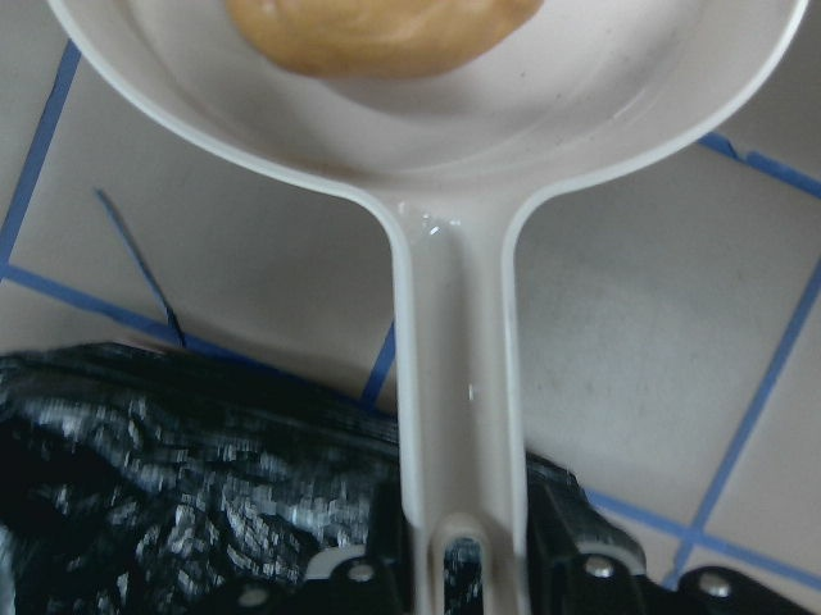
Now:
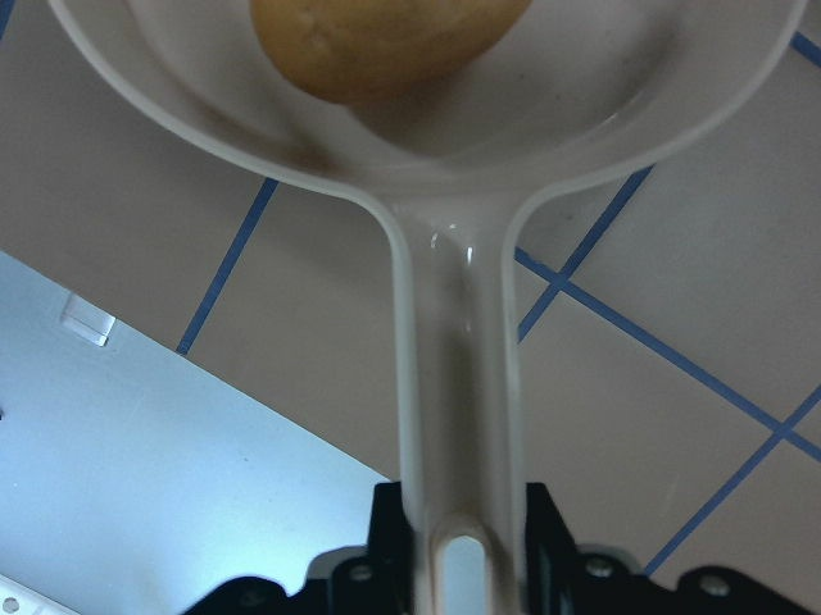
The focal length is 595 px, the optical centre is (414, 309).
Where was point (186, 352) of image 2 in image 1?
out of view
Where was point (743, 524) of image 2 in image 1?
out of view
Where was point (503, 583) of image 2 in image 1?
moved
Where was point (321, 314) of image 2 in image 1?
out of view
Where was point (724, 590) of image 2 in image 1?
on the gripper
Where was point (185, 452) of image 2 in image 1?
out of view
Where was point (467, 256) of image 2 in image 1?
moved
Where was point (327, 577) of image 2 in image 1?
on the gripper
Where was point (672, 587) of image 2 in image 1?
on the gripper
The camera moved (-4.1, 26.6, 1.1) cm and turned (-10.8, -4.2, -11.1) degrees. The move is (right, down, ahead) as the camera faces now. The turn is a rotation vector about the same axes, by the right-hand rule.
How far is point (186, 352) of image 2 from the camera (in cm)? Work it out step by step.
Match in image 1: out of view, so can't triangulate
Estimated depth ≈ 52.2 cm
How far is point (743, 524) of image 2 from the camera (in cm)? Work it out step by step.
Match in image 1: out of view, so can't triangulate
Estimated depth ≈ 53.2 cm
